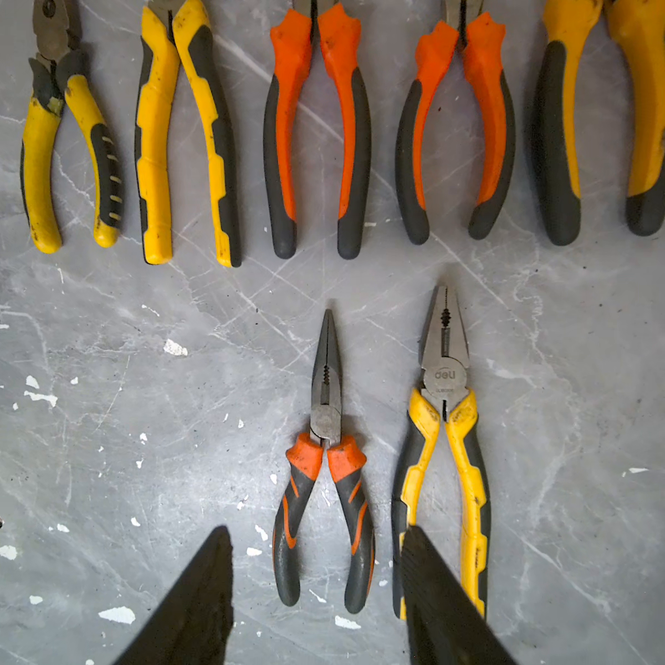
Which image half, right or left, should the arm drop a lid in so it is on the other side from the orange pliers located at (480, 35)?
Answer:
left
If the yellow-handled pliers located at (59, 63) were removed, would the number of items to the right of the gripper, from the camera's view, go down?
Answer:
no
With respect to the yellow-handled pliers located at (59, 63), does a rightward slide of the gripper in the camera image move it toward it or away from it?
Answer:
away from it
